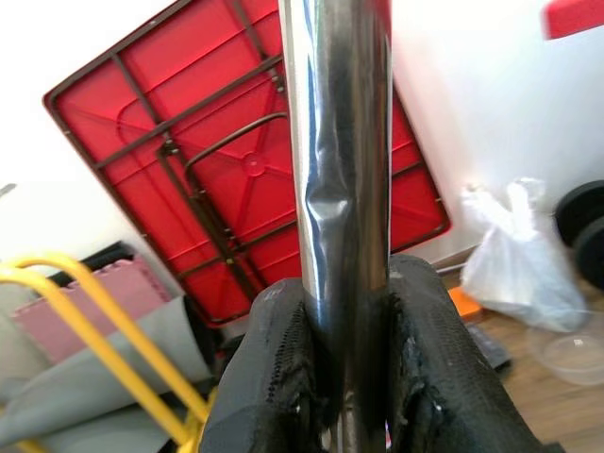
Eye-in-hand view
Prompt: Is the point at x=463, y=61 less than 400 mm away from where the picture was taken? Answer in JSON.
Response: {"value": false}

Prompt: depth from camera for the point at x=238, y=58
Measure in millimeters. Answer in JSON.
Response: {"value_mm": 958}

Prompt: Say the depth of the point at x=60, y=258. Measure in millimeters. Answer in JSON.
Response: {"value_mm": 937}

Prompt: How far is the point at x=112, y=195 from me, looking through this camera? Measure in millimeters. Answer in JSON.
Response: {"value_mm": 1114}

Prompt: Taking the point at x=232, y=43 as the closer one, how much farther is the point at x=203, y=394? Measure in millimeters. Answer in JSON.
Response: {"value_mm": 242}

Prompt: Checking: how far is the point at x=159, y=290 from my camera right now? Measure in millimeters. Answer in JSON.
Response: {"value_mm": 1264}

